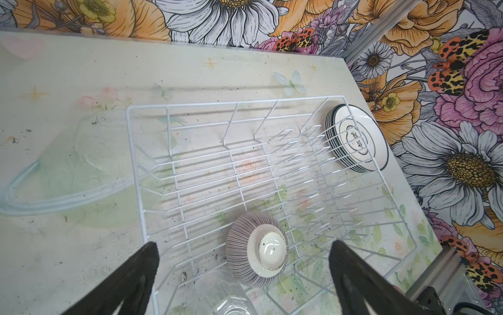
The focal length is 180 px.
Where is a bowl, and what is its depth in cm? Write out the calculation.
Position in the image: (257, 242)
Endpoints: (226, 249), (288, 249)
Apparent size = 288 − 226 = 62 px
True size ≈ 9.8 cm
Depth = focal length × true size / apparent size = 180 × 9.8 / 62 = 28.5 cm
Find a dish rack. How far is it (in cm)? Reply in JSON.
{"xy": [257, 160], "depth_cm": 40.7}
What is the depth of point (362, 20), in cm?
60.6
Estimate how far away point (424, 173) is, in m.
0.611
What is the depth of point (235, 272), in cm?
27.7
